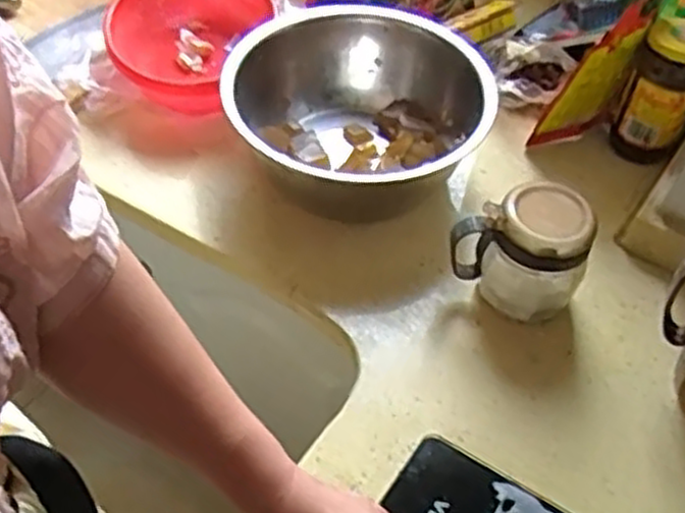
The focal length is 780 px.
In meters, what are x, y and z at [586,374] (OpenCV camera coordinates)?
(0.202, 0.098, 0.649)

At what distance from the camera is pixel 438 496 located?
560mm

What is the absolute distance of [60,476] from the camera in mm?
476

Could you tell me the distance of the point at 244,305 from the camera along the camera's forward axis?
83.0 centimetres

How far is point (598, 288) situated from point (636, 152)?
178mm

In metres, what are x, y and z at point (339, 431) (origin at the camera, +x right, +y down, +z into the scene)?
(-0.002, 0.136, 0.599)

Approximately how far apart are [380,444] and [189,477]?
854 millimetres

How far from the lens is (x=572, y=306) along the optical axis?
2.262 feet

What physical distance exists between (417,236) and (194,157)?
251 mm

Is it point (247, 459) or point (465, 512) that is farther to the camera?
point (465, 512)

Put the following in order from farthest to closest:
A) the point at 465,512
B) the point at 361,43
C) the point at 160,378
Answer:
1. the point at 361,43
2. the point at 465,512
3. the point at 160,378

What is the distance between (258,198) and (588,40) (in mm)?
371

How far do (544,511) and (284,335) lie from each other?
0.354 m

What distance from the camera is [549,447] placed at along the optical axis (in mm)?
598

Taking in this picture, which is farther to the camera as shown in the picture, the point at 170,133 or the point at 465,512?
the point at 170,133

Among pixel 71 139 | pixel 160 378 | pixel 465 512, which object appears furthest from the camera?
pixel 465 512

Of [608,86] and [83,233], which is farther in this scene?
[608,86]

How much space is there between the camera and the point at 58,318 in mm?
388

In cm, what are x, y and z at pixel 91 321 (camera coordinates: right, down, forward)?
(-12.9, 3.3, 39.8)

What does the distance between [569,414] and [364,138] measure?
0.349 meters

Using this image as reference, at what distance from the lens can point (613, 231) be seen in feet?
2.473

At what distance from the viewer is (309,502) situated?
1.493 ft

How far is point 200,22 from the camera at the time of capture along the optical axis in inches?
34.27
